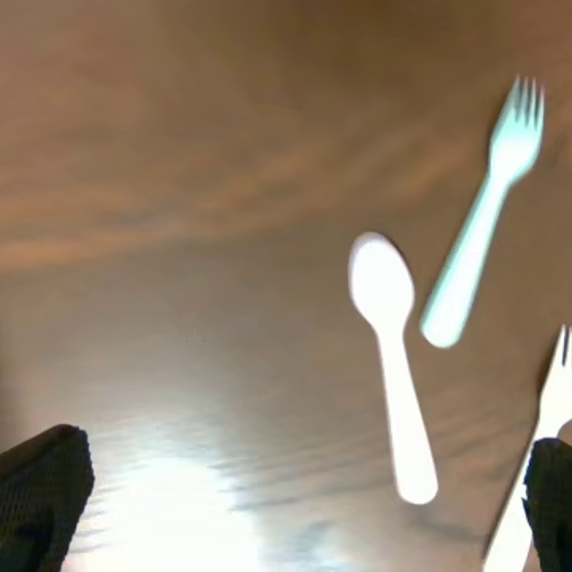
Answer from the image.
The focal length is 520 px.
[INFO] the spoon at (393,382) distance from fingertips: 0.217 meters
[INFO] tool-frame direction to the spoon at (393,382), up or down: down
